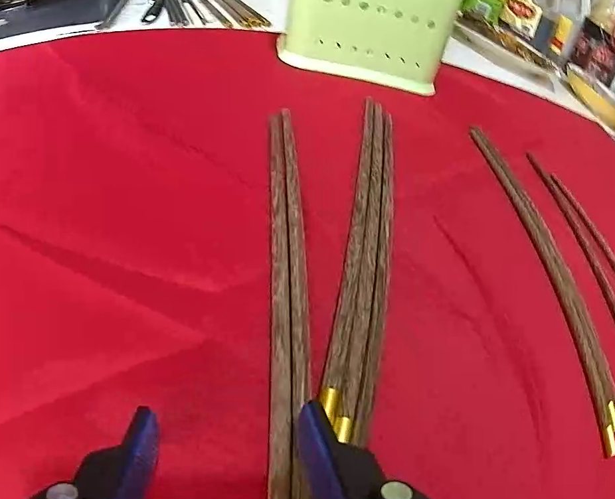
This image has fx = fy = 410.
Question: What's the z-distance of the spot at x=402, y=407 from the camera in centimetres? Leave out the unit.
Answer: 14.7

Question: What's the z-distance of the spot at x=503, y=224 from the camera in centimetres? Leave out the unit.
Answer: 24.3

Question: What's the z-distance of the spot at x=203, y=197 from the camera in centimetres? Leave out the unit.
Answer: 19.6

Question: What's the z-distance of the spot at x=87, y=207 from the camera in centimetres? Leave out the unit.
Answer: 17.8

